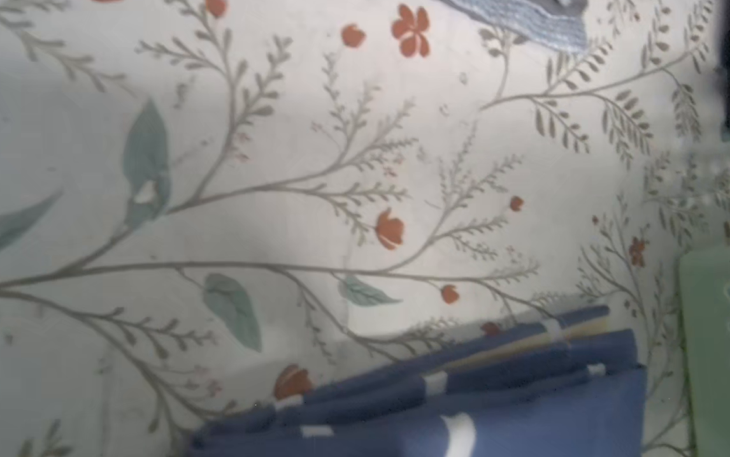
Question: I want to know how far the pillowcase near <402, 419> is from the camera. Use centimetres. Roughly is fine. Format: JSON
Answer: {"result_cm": 12}

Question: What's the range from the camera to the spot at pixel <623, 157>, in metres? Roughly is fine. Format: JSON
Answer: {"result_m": 0.21}

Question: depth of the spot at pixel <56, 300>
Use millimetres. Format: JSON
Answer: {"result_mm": 82}

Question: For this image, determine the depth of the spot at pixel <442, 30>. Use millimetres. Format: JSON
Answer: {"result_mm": 153}

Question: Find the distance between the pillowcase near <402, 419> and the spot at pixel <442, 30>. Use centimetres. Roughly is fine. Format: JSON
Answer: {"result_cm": 12}

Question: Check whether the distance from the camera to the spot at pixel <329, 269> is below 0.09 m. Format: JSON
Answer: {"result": false}

